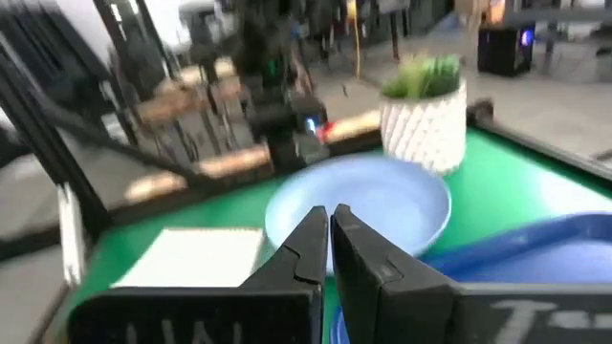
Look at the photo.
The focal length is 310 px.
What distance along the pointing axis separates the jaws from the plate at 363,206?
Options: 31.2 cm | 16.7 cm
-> 31.2 cm
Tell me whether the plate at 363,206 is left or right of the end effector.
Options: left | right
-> right
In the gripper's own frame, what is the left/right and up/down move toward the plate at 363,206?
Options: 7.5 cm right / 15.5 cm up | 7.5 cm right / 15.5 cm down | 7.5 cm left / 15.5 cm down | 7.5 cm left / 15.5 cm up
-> 7.5 cm right / 15.5 cm down
